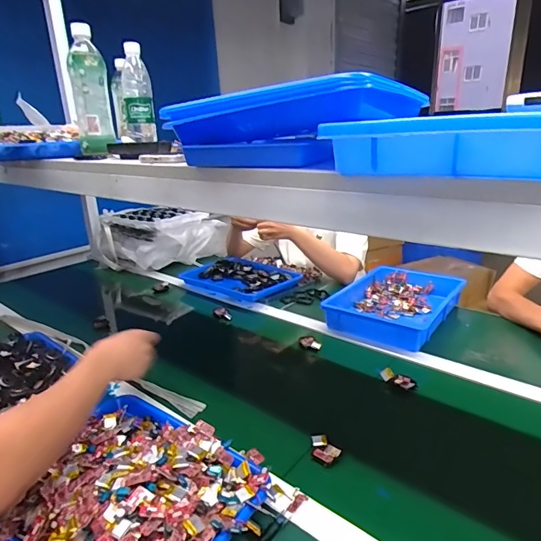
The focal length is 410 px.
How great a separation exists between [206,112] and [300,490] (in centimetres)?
47.8

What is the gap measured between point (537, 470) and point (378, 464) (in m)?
0.44

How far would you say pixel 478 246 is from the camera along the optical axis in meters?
0.32

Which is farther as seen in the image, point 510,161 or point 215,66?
point 215,66

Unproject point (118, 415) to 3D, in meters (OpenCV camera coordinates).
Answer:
(-0.236, 0.224, 0.637)

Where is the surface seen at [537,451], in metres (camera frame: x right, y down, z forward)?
(0.674, 0.457, 1.036)

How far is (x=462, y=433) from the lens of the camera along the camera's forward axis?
46.38 inches

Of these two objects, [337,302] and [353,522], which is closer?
[353,522]

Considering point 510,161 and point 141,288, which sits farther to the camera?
point 141,288

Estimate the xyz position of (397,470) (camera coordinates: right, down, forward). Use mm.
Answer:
(390, 612, 1257)

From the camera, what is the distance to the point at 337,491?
0.54 meters

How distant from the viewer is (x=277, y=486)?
0.54m

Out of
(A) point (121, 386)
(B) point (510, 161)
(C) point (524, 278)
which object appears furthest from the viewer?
(C) point (524, 278)

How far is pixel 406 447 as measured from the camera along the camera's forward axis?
4.146 feet

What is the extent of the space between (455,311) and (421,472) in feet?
1.72

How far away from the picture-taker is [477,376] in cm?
76.6

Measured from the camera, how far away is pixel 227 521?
46.1cm

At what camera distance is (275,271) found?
1.22m

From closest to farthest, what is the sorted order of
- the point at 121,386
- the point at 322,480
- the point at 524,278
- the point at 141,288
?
the point at 322,480 → the point at 121,386 → the point at 524,278 → the point at 141,288

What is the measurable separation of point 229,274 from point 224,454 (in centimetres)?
74.9

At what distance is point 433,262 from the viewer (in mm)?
2573

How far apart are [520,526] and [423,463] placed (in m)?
0.27

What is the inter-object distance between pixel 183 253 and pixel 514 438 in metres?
1.10
